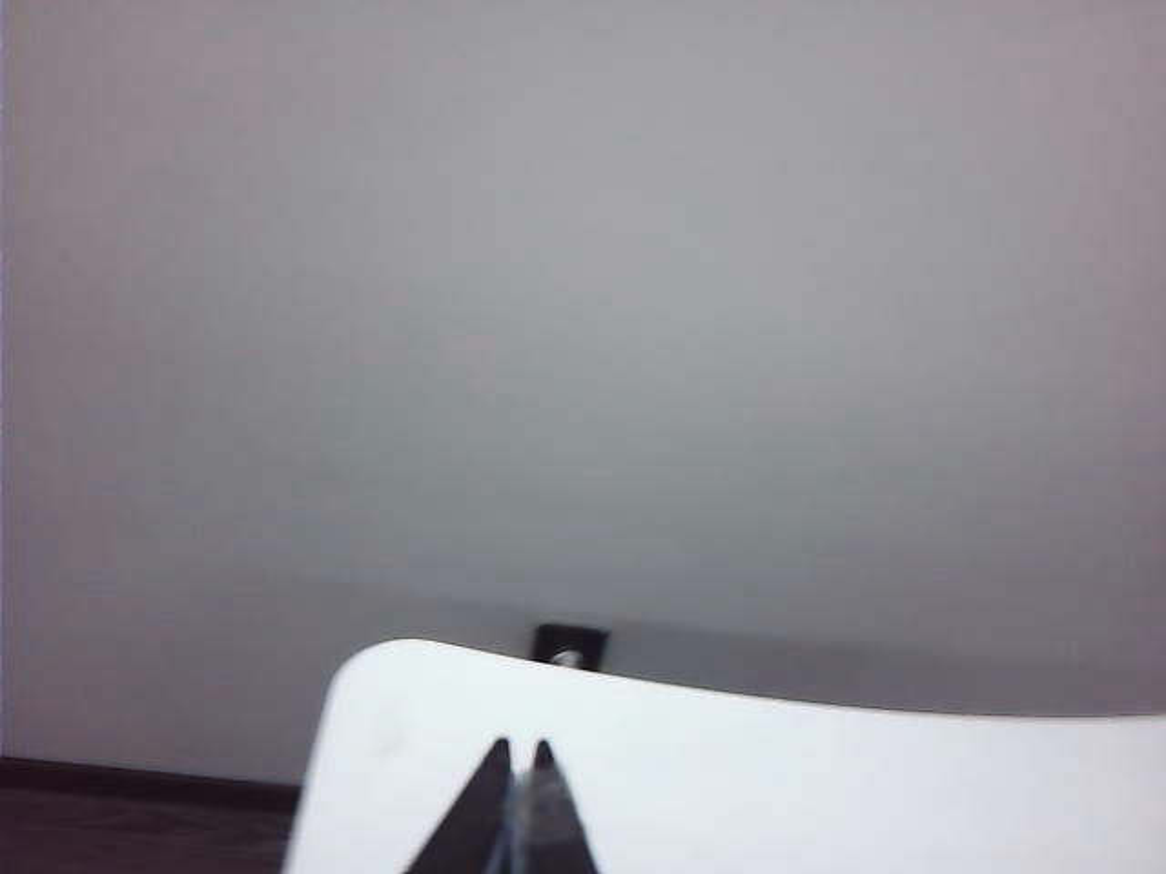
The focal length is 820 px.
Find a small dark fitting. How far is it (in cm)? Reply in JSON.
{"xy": [569, 643], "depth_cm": 104.5}
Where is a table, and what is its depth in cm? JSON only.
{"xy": [818, 783], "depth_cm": 53.2}
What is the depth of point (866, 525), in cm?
95.3
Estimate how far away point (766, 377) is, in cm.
85.0
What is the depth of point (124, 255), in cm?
77.9
